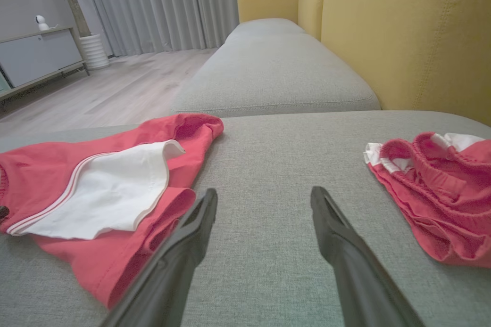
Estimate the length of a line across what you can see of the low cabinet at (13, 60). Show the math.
Physical size ≈ 39.8 cm
Endpoints: (7, 39), (22, 90)
Apparent size = √((22 - 7)² + (90 - 39)²) = 53 px
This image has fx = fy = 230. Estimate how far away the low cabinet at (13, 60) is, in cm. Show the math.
Distance from the camera = focal length × physical size / apparent size = 230 × 39.8 / 53 = 172.7 cm
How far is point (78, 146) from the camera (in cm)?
28.4
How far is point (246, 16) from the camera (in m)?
2.418
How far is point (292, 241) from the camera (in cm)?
18.7
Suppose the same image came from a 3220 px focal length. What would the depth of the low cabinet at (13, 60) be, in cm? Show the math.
Distance from the camera = focal length × physical size / apparent size = 3220 × 39.8 / 53 = 2418.0 cm
